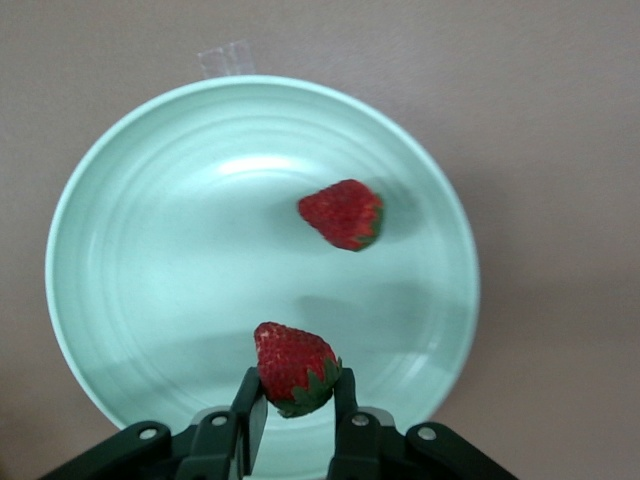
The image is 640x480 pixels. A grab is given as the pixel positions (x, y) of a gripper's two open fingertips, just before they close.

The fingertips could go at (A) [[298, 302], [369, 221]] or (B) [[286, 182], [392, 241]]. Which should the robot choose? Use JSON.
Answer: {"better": "B", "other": "finger_hits_object"}

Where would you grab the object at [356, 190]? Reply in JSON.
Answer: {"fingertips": [[309, 251], [380, 166]]}

